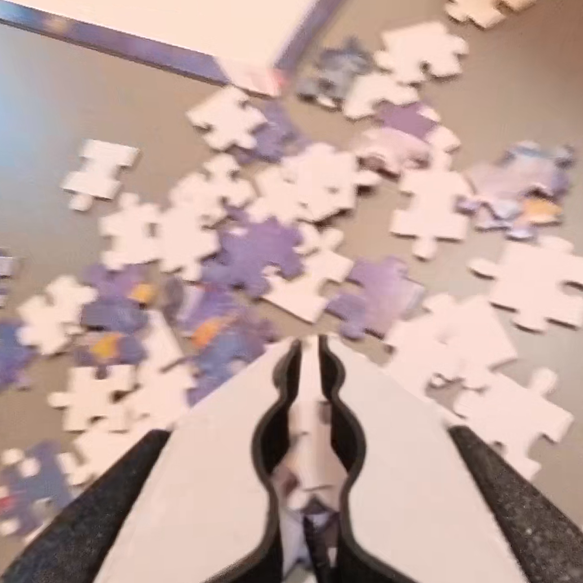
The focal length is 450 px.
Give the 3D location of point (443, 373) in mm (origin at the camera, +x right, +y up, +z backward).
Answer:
(56, -32, -161)

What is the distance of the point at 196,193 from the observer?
0.232m

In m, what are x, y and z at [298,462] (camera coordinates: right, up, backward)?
(0.002, -0.065, -0.158)

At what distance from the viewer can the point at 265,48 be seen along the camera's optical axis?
0.269 metres

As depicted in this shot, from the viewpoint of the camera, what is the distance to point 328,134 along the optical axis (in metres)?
0.231

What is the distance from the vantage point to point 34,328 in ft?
0.719

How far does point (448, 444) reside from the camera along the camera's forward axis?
0.278ft

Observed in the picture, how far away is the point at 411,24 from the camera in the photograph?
0.824ft

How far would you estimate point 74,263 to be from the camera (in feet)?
0.762

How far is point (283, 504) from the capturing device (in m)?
0.152

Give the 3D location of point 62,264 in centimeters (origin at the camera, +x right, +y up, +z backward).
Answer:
(-11.0, 0.8, -23.4)

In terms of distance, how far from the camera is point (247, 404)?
0.328 feet
